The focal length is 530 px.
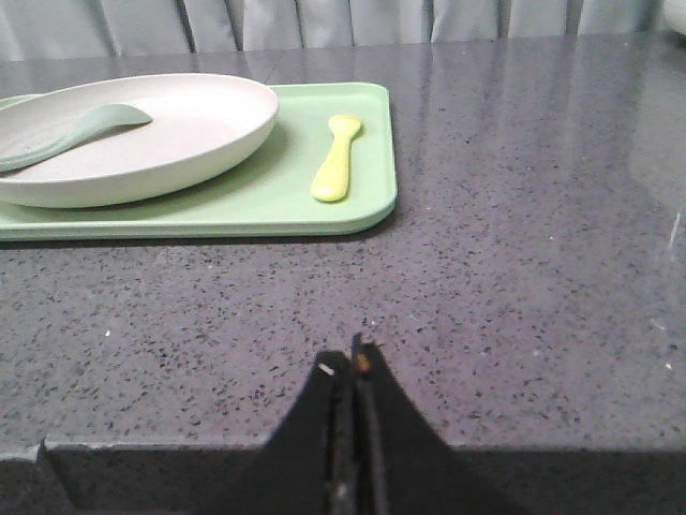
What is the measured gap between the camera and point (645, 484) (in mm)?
173

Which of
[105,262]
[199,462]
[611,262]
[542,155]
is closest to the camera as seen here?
[199,462]

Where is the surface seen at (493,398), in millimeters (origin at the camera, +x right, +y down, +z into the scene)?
(54, 54, 187)

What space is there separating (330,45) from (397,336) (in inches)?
22.89

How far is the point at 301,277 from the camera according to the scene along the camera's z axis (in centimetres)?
25.7

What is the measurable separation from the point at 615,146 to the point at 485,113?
0.112 meters

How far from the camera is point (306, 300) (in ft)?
0.790

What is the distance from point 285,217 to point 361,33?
480 millimetres

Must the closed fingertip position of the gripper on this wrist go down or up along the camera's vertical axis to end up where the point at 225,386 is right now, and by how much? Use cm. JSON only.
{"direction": "down", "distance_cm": 2.1}

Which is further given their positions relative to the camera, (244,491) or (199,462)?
(199,462)

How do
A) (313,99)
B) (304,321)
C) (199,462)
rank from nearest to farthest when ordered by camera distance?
1. (199,462)
2. (304,321)
3. (313,99)

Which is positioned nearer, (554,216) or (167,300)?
(167,300)

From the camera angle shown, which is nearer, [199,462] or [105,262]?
[199,462]

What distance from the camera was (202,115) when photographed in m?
0.454

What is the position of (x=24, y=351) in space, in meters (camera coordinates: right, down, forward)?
(-0.132, 0.044, 0.223)

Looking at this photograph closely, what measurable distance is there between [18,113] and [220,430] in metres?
0.361

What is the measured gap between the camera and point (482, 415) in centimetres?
18.1

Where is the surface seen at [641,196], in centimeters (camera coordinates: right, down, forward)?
(17.3, -2.8, 30.6)

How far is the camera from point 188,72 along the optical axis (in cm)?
63.2

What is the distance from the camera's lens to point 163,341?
22.3cm

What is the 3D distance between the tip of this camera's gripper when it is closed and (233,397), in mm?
92

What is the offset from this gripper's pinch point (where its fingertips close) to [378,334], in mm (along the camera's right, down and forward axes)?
(13, 5, 103)

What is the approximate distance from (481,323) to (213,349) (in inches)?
4.39

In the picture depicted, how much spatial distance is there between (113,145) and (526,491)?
0.364 metres

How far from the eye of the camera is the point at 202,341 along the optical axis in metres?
0.221

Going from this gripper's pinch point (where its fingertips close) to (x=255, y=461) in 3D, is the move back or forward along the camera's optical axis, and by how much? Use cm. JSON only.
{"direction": "back", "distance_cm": 4.3}

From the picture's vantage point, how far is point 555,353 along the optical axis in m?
0.204
